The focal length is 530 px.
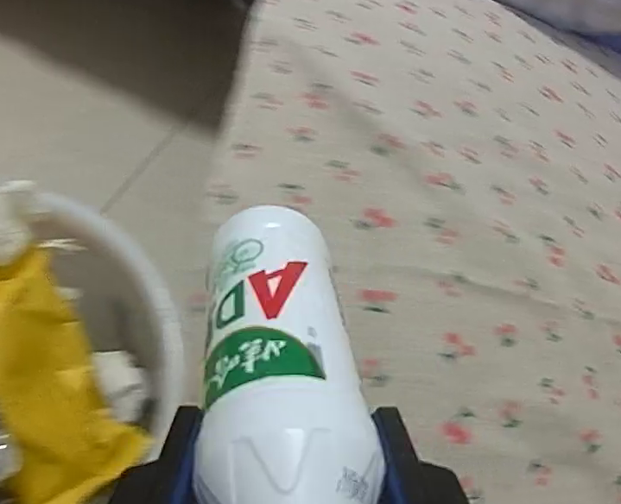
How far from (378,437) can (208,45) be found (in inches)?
31.66

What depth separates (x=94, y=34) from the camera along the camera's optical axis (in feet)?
2.476

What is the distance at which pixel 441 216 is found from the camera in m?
0.268

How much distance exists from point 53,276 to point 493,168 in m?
0.256

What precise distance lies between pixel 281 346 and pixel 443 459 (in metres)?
0.135

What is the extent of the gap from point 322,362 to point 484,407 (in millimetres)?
148

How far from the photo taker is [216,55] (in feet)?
2.564

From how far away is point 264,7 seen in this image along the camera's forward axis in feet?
1.169

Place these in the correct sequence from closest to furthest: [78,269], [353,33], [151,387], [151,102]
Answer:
1. [78,269]
2. [151,387]
3. [353,33]
4. [151,102]

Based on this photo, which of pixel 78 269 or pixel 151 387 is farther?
pixel 151 387

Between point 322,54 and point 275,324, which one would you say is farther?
point 322,54

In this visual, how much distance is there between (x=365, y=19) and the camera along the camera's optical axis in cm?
36.3

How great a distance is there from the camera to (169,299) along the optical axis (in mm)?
236

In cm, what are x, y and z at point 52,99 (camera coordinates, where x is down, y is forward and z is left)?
(-22.1, 66.7, 36.0)

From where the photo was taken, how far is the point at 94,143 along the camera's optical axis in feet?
2.111

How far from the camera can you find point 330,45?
0.338 meters

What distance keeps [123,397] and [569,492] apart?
0.761ft

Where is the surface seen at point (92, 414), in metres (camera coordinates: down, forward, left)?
(0.078, 0.233, 0.105)

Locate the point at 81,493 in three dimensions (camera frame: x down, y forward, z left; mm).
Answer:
(114, 218, 109)

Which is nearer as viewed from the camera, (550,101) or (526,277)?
(526,277)

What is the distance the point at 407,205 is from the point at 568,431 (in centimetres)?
13.9

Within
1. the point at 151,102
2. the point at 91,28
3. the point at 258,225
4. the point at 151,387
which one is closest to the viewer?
the point at 258,225

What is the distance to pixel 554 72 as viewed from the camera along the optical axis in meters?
0.388
